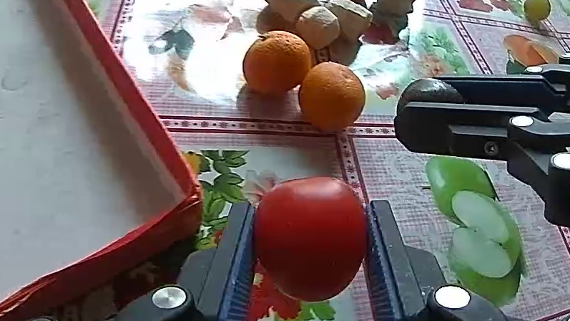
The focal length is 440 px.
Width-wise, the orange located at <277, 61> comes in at 36 millimetres.
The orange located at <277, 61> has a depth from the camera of 222 millimetres.
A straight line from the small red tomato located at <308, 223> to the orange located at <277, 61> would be 126 millimetres long.
